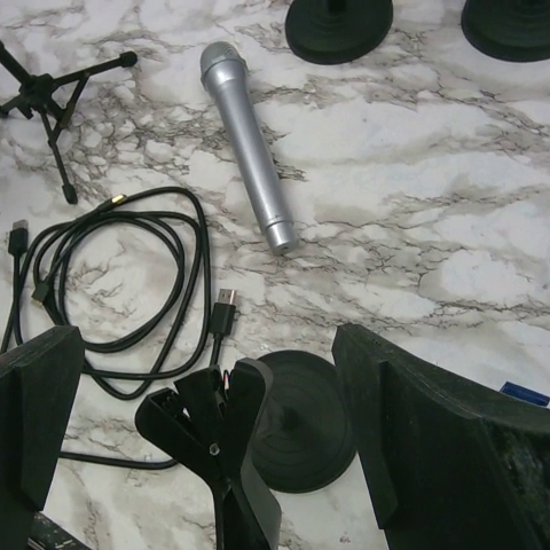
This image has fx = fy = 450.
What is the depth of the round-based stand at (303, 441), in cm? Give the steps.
Actual span ≈ 10.6 cm
Edge pixels: (303, 352), (303, 492)
Apparent span = 492 - 352 = 140 px
Depth = focal length · actual span / apparent span = 450 · 10.6 / 140 = 34.1 cm
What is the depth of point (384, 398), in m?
0.107
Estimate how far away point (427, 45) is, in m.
0.436
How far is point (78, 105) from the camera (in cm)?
54.4
